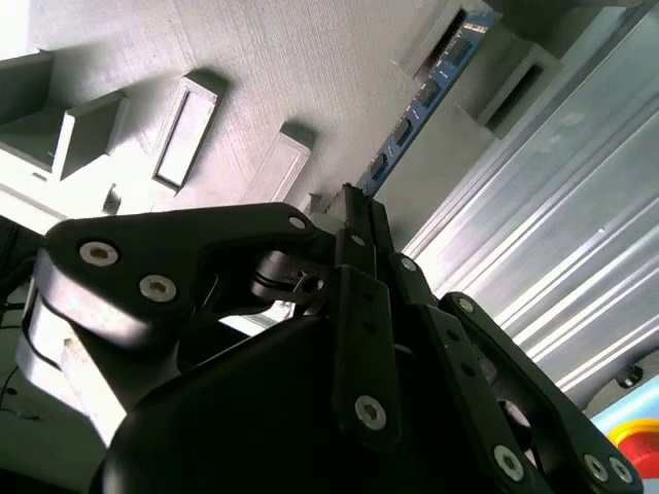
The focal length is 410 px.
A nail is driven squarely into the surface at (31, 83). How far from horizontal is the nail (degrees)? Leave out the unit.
4
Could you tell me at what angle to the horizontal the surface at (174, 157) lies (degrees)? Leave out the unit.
3
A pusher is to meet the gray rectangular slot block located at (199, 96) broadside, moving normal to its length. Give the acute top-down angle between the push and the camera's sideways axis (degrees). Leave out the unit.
29
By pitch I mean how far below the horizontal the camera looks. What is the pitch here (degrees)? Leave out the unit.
58
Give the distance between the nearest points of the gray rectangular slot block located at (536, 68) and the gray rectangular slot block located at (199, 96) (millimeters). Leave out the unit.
105
